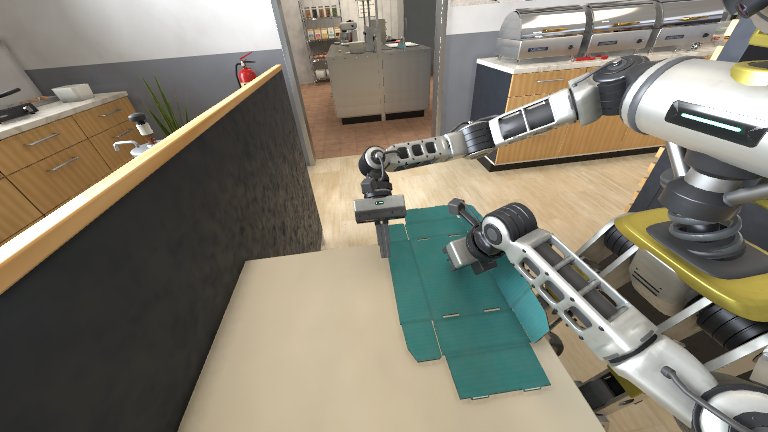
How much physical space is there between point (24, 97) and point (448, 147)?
3507 mm

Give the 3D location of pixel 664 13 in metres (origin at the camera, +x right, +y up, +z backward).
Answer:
(2.149, 1.552, -2.066)

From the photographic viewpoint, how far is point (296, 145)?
140.8 centimetres

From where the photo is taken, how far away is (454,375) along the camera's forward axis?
429 mm

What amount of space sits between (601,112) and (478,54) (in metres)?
2.402

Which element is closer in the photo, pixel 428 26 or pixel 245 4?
pixel 245 4

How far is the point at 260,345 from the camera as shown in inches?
19.41

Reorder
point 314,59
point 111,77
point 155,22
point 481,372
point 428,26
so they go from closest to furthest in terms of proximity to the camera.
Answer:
point 481,372, point 155,22, point 111,77, point 428,26, point 314,59

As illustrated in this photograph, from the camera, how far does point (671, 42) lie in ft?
7.101

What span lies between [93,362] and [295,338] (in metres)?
0.265

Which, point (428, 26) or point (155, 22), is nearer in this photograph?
point (155, 22)

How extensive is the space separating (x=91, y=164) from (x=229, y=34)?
1.436 m

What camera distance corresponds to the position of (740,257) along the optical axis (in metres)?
0.507

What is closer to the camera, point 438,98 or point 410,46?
point 438,98

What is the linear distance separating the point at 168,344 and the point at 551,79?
266.4 centimetres

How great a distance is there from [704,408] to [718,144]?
1.143 feet

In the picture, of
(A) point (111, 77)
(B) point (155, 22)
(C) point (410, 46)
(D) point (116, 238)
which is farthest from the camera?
(C) point (410, 46)

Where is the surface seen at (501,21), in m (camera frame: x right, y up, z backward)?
(1.054, 1.744, -2.417)

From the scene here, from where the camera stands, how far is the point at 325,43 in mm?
6670

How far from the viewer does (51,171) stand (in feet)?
5.583

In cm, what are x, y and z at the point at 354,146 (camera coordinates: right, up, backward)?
(-36.8, 86.8, -336.8)

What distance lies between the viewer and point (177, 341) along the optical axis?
16.53 inches

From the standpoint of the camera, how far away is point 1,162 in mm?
1469
